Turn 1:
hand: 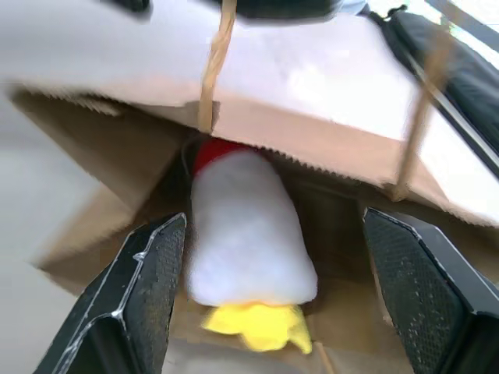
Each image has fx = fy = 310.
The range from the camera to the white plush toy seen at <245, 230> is 14cm.
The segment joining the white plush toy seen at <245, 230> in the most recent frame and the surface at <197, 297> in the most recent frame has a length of 4cm.
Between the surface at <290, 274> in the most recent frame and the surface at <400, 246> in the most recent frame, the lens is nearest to the surface at <400, 246> in the most recent frame.
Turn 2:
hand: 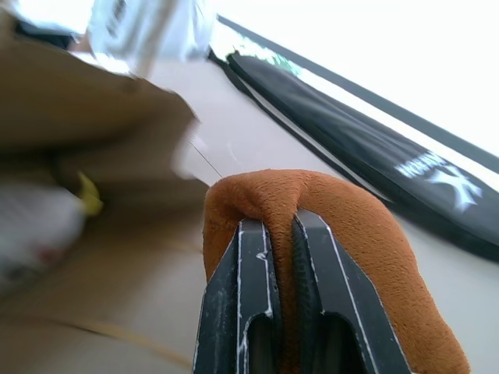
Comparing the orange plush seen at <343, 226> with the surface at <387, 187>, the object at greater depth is the surface at <387, 187>.
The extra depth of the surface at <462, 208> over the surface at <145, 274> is 17cm.
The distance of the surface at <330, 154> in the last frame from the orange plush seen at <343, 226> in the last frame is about 42cm.
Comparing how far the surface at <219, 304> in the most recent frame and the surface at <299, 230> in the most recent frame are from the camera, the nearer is the surface at <219, 304> in the most recent frame.
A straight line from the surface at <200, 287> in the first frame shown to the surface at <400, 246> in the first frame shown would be 8cm long.
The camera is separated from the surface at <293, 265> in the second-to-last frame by 13cm.
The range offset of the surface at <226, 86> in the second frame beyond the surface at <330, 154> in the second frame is 12cm.
